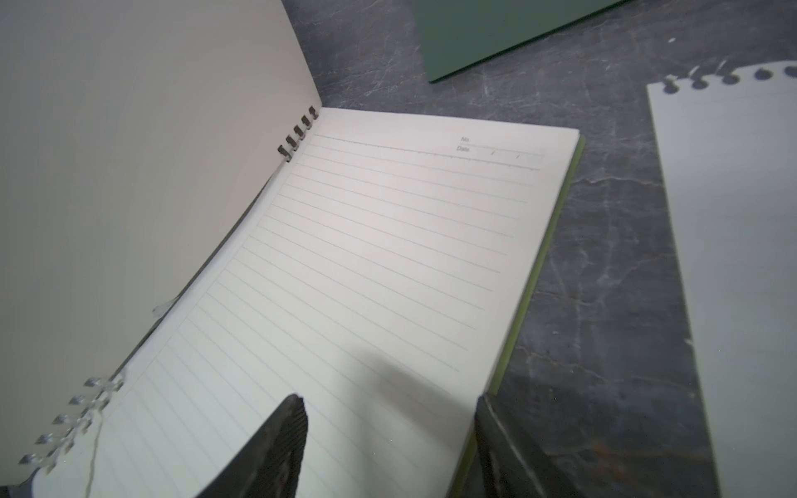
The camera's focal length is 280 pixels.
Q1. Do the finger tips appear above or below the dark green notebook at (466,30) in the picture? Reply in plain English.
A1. In the picture, the finger tips are below the dark green notebook at (466,30).

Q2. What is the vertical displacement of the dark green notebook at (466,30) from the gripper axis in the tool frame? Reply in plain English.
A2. 13 centimetres up in the tool frame.

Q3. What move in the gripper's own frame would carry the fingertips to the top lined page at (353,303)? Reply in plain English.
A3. You'd move 2 centimetres to the left, 0 centimetres up and 5 centimetres forward.

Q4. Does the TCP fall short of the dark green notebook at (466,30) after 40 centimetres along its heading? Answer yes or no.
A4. no

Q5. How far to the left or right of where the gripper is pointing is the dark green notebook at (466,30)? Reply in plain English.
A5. Something like 5 centimetres to the right.

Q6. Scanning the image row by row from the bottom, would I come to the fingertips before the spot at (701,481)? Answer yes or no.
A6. No.

